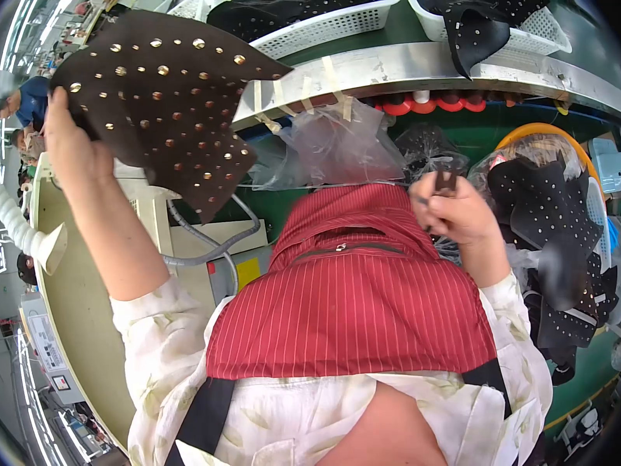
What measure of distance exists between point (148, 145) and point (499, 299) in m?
0.474

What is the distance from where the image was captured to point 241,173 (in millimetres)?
380

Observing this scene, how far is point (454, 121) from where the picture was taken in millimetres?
758

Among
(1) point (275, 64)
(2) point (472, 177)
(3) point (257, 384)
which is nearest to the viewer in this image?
(3) point (257, 384)

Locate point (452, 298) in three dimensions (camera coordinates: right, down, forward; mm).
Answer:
(129, 59, 183)

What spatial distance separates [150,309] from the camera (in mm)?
216

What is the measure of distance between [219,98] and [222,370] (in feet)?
1.004

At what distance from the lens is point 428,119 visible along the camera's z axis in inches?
30.98

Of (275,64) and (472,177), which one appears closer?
(275,64)

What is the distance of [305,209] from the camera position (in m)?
0.640

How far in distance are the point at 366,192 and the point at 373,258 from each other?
394mm

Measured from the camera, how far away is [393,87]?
348 mm

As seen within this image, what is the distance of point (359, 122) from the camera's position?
1.431 feet

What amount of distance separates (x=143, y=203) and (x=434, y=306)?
1.972ft

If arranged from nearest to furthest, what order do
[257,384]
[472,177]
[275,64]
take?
[257,384], [275,64], [472,177]

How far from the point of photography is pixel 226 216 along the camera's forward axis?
4.227 feet

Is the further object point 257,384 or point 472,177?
point 472,177

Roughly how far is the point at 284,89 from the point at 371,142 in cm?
20.9

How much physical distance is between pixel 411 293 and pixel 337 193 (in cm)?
47.7

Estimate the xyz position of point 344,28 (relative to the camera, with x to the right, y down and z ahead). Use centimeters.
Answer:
(7.2, -38.9, 32.8)

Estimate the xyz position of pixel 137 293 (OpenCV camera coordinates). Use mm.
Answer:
(-191, 68, 209)

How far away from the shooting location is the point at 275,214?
1200 mm
